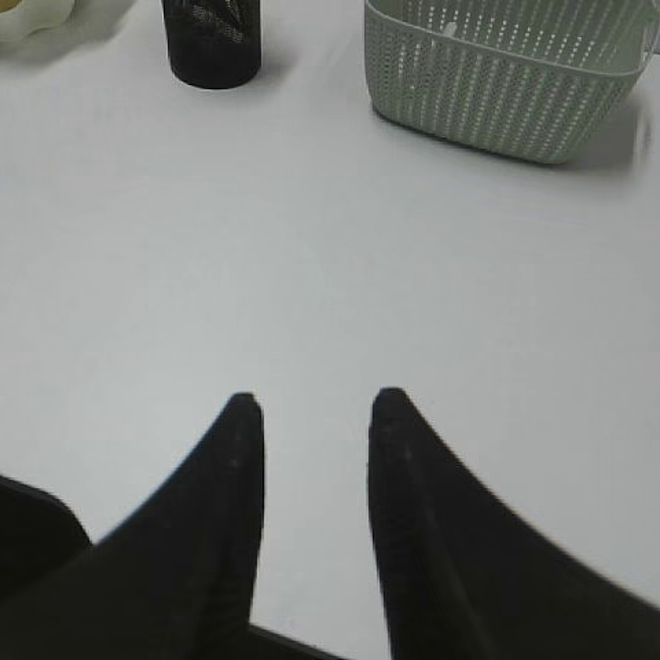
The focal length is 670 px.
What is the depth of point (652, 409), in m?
0.39
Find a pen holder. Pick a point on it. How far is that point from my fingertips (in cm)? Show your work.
Where the fingertips would meet: at (322, 447), depth: about 12.1 cm
Pen holder: at (212, 41), depth: about 52.1 cm
Ahead = object depth - fingertip depth = 52.1 - 12.1 = 40.0 cm
Right of the fingertips: about -8.8 cm
Down from the fingertips: about -22.8 cm
Straight-line distance = sqrt(ahead^2 + right^2 + down^2) = sqrt(40.0^2 + (-8.8)^2 + (-22.8)^2) = 46.9 cm
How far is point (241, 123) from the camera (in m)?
0.52
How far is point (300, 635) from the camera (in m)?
0.31
